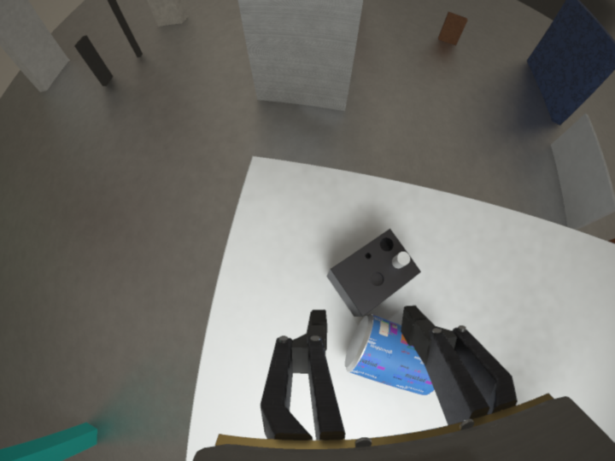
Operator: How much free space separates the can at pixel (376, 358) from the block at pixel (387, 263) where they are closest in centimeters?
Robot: 0.4 centimetres
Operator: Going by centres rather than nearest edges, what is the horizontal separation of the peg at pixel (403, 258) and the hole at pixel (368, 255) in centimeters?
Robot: 3.7 centimetres
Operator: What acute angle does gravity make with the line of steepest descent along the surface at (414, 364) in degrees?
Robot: 86°
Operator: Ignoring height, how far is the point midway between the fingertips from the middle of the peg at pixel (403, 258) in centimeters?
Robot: 9.5 centimetres
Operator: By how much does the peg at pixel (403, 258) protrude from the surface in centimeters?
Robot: 2.1 centimetres
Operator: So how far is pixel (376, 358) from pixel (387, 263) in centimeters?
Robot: 10.9 centimetres
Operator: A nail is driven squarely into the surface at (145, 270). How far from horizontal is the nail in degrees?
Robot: 90°
